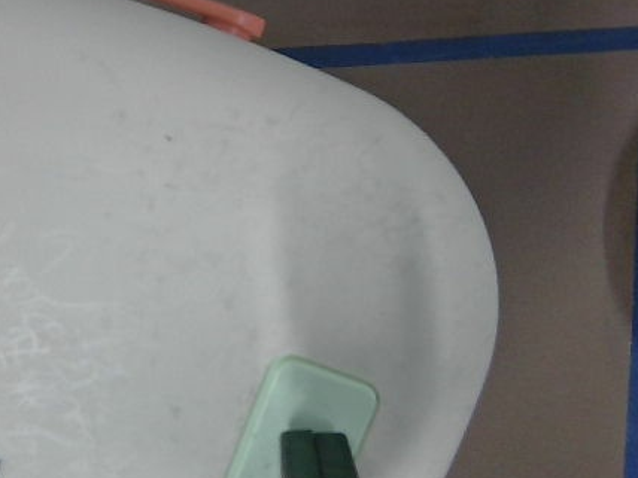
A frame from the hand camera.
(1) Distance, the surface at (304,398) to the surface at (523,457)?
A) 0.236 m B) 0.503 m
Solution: A)
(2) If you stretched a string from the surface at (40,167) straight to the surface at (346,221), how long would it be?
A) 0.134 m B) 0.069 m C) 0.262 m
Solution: B)
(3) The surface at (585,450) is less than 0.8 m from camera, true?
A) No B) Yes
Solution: B)
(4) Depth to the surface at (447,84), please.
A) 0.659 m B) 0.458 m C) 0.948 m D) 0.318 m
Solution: D)
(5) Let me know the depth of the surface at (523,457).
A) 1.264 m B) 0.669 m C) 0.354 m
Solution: C)
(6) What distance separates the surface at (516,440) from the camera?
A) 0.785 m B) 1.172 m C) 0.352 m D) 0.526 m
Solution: C)
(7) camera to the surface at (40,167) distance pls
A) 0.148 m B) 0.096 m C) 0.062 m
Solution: A)
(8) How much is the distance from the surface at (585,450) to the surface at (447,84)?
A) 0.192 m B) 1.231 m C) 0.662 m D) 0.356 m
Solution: A)
